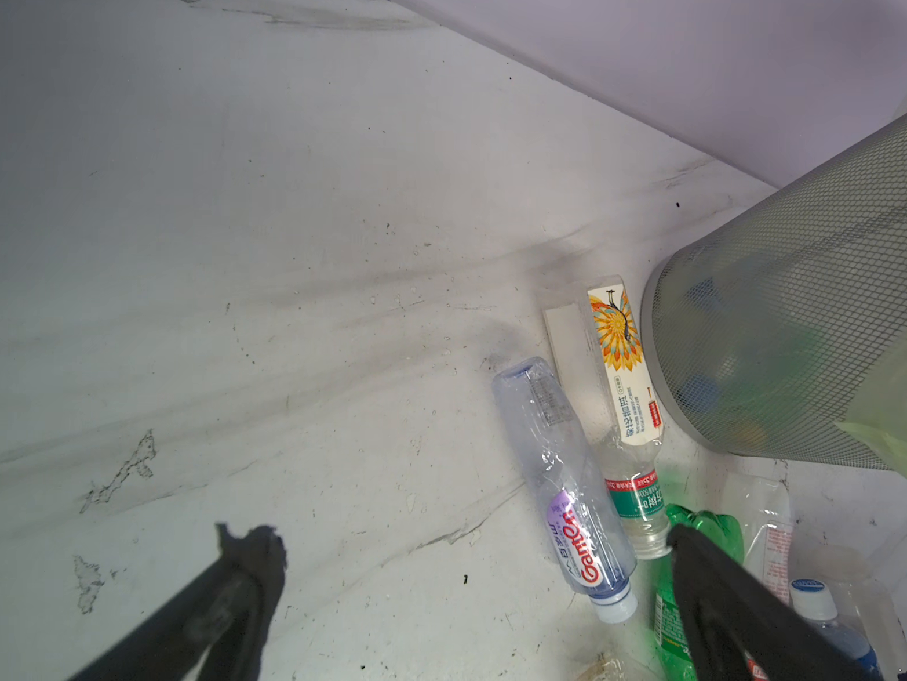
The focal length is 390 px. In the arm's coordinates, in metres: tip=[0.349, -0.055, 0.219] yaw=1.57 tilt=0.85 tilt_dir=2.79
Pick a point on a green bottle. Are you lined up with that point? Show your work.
Green bottle: at (716, 522)
Spot straight below the gripper: (375, 493)
Offset right in the image ≈ 0.268 m
Offset up in the image ≈ -0.025 m
Image right, in the arm's axes = (cos(yaw), sin(yaw)) = (cos(1.57), sin(1.57)) = (0.001, 1.000)
Image up, in the arm's axes = (-sin(yaw), cos(yaw)) = (-1.000, 0.001)
Move = offset right · image right + offset up · image up = 0.268 · (0.001, 1.000) + (-0.025) · (-1.000, 0.001) = (0.025, 0.268) m
New position = tip + move = (0.349, -0.055) + (0.025, 0.268) = (0.374, 0.213) m
Length of the move = √(0.025² + 0.268²) = 0.269 m
Lined up (within 0.02 m)? 0.269 ≥ 0.02, so no
